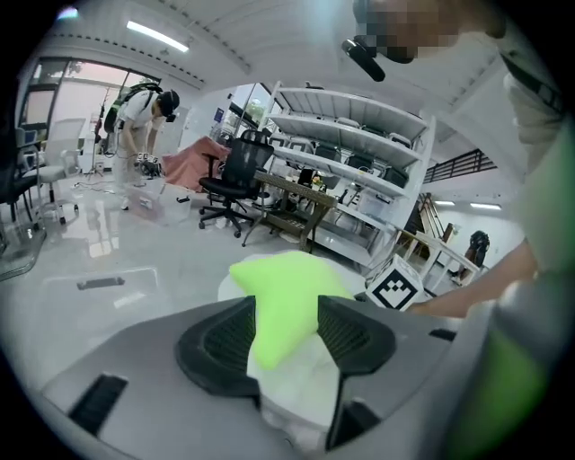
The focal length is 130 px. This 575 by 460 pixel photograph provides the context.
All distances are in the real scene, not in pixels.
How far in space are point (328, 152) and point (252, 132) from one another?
956 mm

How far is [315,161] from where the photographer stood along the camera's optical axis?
5.002 feet

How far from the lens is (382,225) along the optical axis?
4.174 ft

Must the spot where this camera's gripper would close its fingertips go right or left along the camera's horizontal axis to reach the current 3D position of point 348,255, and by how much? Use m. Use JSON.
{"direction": "right", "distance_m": 0.679}

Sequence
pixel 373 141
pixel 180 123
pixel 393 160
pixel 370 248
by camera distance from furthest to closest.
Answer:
pixel 180 123 → pixel 370 248 → pixel 393 160 → pixel 373 141

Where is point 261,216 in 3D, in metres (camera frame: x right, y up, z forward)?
(-0.210, 0.105, 1.129)

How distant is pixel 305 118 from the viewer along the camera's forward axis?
133.5 centimetres

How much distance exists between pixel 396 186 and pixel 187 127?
4.89 metres

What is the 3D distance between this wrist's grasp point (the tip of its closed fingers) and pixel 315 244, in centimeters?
179.1

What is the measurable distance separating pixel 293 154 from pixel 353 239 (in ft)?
4.89

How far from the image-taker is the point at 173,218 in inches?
44.33

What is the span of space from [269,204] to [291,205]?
0.31 meters

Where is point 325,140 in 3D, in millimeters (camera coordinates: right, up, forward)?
(578, 1310, 1774)

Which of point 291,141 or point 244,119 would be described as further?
point 244,119

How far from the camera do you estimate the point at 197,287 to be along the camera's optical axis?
0.64 metres

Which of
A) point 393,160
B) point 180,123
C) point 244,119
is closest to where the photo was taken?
point 393,160

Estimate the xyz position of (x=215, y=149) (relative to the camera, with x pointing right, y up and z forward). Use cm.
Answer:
(-78.2, 86.4, 126.1)

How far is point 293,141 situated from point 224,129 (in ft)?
13.87

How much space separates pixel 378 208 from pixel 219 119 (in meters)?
5.46

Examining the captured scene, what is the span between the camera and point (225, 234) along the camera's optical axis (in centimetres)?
128.0

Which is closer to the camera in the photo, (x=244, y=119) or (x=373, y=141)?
(x=373, y=141)

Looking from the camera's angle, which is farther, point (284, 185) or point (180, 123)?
point (180, 123)

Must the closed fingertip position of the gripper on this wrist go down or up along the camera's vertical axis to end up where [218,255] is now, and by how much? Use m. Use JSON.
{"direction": "down", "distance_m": 0.155}

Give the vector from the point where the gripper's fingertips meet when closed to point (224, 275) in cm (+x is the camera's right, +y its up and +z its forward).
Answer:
(-41.3, -25.1, 69.8)

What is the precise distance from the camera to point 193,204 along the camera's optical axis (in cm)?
167.4

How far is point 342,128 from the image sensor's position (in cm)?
120.9

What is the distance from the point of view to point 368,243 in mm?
1876
